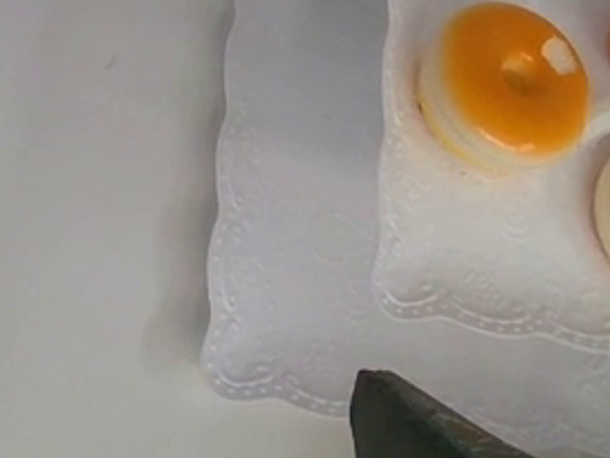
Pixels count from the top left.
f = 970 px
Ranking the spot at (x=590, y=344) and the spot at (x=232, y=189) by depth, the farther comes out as the spot at (x=232, y=189).
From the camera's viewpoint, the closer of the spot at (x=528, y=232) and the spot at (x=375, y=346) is the spot at (x=528, y=232).
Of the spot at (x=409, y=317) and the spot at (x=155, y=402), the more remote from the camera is the spot at (x=155, y=402).
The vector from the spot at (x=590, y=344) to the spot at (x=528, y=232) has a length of 2 inches.
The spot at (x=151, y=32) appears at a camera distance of 20 inches.
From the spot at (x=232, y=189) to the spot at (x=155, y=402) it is 5 inches.
